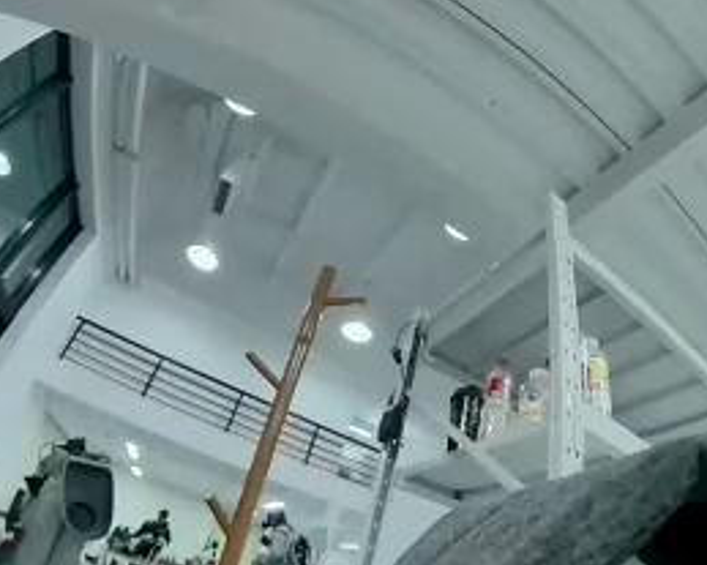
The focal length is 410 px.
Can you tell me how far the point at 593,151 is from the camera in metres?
1.658

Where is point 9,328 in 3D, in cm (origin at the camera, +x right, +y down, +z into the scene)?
(-431.4, 35.3, 436.8)

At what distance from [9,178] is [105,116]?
3.987ft

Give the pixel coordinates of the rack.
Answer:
(266, 454)

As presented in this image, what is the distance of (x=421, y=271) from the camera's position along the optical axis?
5.230 m

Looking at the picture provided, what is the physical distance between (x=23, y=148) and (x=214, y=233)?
2.580 metres

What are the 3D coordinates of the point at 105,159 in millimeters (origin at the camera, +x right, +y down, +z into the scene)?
(-2975, -1603, 4722)

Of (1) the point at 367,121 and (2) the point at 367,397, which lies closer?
(1) the point at 367,121

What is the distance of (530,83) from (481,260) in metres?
3.418

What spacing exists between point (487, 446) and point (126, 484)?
618.5 centimetres

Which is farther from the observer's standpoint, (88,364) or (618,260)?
(88,364)

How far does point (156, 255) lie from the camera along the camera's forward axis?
6.289 meters

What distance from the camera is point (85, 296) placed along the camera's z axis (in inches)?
229.26

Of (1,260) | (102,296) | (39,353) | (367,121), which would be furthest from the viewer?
(102,296)

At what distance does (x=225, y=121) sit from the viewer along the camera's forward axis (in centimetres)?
443.1

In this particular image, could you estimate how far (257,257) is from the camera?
227.89 inches

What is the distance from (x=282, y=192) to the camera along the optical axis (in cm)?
493.7

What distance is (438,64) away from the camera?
5.297ft
